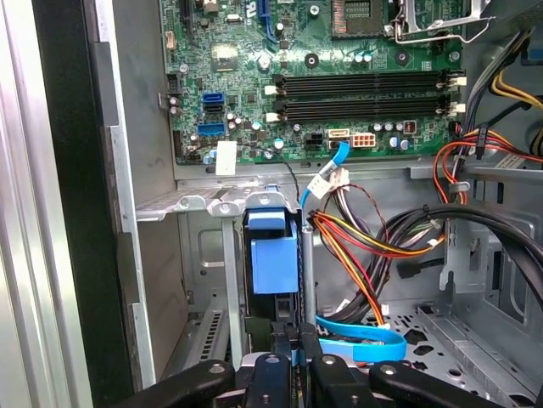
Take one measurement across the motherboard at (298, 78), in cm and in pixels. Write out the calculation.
Real size ≈ 23.7 cm
Edge pixels: (167, 82), (463, 74)
Size in pixels = √((463 - 167)² + (82 - 74)²) = 296 px
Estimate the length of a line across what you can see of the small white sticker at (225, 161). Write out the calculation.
Real size ≈ 2.5 cm
Edge pixels: (225, 175), (227, 140)
Size in pixels = √((227 - 225)² + (175 - 140)²) = 35 px
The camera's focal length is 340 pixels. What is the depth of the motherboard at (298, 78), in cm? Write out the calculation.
Distance = focal length · real size / size in pixels = 340 · 23.7 / 296 = 27.2 cm
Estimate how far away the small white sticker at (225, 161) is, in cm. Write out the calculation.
Distance = focal length · real size / size in pixels = 340 · 2.5 / 35 = 24.3 cm
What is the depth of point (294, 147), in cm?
28.7
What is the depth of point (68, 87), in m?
0.128
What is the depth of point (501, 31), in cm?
26.5
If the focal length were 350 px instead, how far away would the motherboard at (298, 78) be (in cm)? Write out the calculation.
Distance = focal length · real size / size in pixels = 350 · 23.7 / 296 = 28.0 cm
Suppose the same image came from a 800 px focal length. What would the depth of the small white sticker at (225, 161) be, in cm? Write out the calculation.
Distance = focal length · real size / size in pixels = 800 · 2.5 / 35 = 57.1 cm
